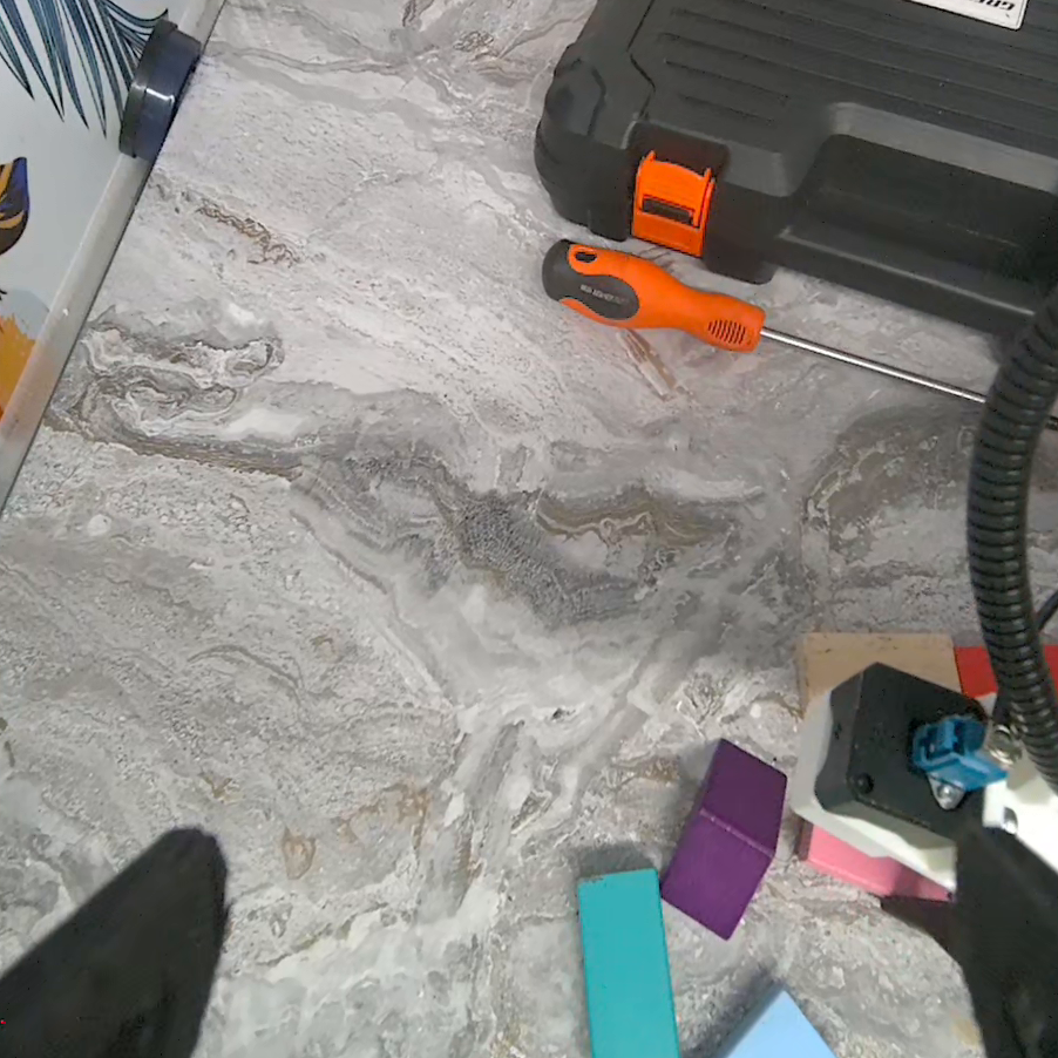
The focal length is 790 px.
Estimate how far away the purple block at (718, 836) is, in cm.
26.9
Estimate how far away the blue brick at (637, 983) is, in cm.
27.0
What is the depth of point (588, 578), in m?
0.344
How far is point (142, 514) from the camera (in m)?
0.362
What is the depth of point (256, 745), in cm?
31.8
